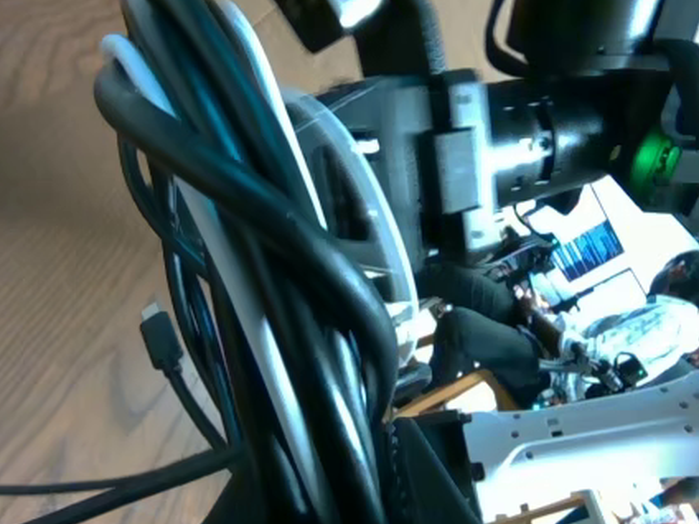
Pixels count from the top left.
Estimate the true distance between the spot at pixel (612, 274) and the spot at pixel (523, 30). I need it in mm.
~2812 millimetres
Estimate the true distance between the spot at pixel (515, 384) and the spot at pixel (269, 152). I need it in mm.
~1867 millimetres
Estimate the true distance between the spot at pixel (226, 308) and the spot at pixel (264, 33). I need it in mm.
~799 millimetres
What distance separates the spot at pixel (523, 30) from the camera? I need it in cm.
~21.6 centimetres
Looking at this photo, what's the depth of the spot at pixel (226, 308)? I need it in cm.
~7.2 centimetres
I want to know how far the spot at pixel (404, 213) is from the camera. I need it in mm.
~176 millimetres
